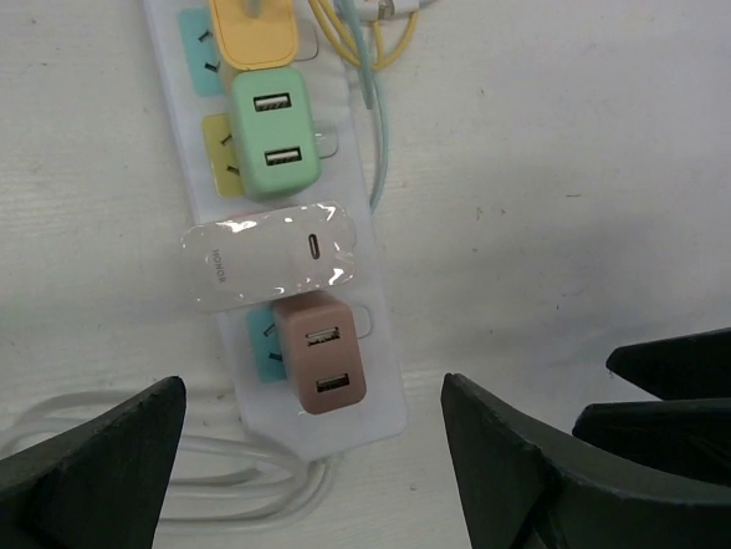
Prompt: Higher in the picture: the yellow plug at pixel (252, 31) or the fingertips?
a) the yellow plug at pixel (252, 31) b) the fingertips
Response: a

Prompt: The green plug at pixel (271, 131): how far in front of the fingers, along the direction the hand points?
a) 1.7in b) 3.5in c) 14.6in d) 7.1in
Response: b

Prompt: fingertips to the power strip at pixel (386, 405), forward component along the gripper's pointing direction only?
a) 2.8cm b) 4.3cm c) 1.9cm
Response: b

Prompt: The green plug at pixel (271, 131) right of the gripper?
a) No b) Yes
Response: a

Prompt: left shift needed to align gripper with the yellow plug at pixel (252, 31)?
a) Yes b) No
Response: a

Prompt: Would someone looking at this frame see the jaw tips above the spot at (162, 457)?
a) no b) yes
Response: b

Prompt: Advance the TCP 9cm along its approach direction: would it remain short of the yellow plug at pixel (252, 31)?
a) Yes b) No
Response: a

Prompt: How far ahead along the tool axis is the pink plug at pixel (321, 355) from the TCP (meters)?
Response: 0.024m

